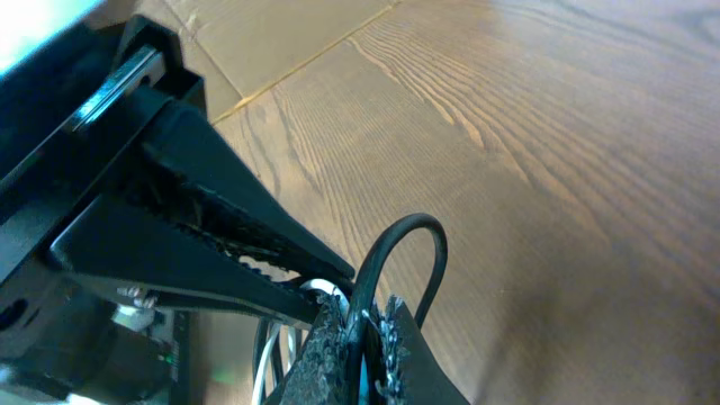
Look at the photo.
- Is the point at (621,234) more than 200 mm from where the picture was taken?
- Yes.
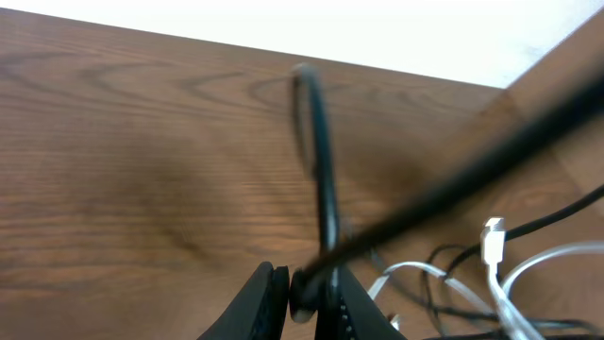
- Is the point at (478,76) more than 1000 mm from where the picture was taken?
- No.
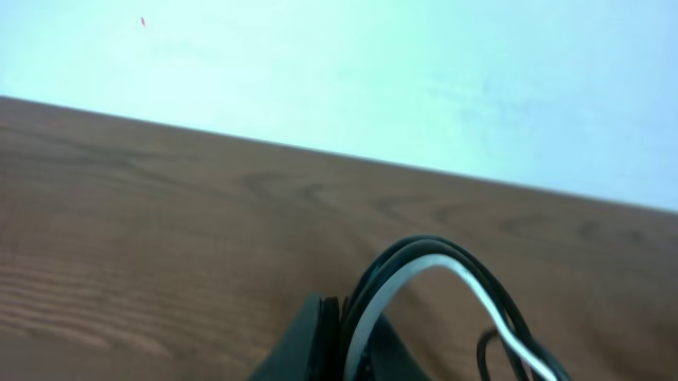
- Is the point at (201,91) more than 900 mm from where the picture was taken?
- No.
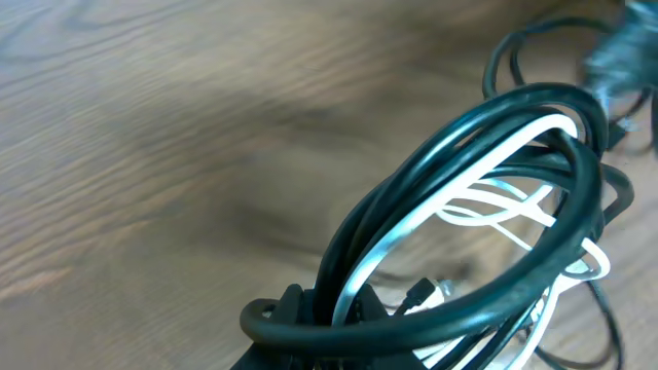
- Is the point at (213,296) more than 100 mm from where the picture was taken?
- Yes.
